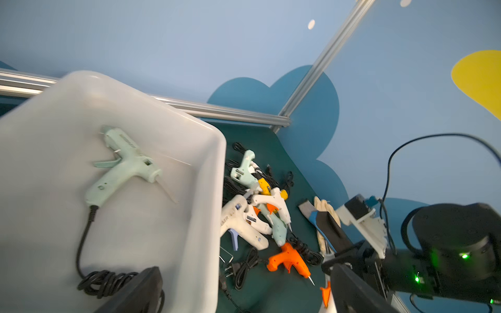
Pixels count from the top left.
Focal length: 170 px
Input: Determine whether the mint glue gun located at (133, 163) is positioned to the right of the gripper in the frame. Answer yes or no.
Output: No
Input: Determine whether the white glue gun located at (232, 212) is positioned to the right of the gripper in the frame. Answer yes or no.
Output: No
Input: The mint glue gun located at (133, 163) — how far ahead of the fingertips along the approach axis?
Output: Around 25.6 cm to go.
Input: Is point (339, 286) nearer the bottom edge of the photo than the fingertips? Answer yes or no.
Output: Yes.
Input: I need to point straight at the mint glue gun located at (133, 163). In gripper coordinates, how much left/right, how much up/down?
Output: It's 22.9 cm left and 6.3 cm down.
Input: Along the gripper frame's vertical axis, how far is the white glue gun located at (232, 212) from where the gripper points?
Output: Move 17.7 cm down.
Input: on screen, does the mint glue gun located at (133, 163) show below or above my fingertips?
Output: The mint glue gun located at (133, 163) appears above the fingertips in the shot.
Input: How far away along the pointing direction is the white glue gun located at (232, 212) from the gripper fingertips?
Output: That'd be 25.2 cm.
